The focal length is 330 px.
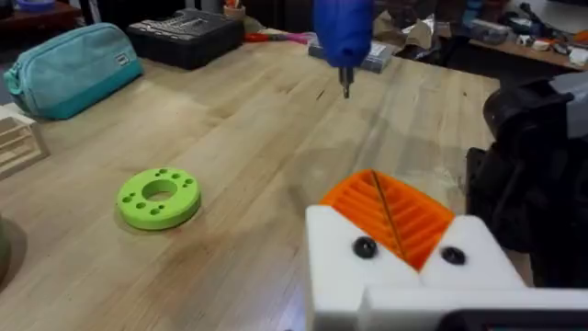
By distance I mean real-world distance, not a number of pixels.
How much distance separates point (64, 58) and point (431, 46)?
1.429 meters

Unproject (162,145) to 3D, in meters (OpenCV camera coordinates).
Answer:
(-0.187, -0.033, 0.484)

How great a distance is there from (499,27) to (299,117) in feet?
5.285

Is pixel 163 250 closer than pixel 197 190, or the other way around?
pixel 163 250

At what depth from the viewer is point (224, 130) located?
532 millimetres

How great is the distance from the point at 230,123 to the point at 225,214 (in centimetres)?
20.6

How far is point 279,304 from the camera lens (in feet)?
1.006

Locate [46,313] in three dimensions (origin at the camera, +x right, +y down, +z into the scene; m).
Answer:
(-0.206, 0.121, 0.282)

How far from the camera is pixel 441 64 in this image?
1.591 meters

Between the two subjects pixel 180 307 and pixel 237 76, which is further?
pixel 237 76

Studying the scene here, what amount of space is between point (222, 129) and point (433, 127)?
371mm

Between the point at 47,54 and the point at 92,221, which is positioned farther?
the point at 47,54

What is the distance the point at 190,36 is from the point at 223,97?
182mm

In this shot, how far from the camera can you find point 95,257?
32.8 cm

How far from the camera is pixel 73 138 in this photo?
479 millimetres

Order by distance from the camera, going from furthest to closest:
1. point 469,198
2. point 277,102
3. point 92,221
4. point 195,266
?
1. point 277,102
2. point 469,198
3. point 92,221
4. point 195,266

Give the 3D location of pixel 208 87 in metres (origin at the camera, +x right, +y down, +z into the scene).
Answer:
(-0.161, -0.157, 0.647)

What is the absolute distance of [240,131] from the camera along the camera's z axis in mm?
531

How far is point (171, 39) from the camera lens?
67.4cm

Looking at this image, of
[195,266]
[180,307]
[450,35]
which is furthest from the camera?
[450,35]

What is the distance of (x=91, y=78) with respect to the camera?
54.9 cm

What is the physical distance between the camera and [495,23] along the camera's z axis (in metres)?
1.779

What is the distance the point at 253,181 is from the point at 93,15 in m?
2.609
